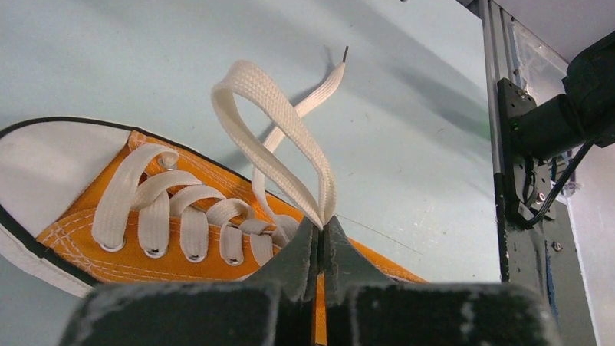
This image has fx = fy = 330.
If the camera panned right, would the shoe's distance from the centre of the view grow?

yes

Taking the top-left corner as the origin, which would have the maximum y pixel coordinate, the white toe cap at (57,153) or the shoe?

the shoe

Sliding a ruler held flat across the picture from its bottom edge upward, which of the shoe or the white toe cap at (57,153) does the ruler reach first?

the shoe

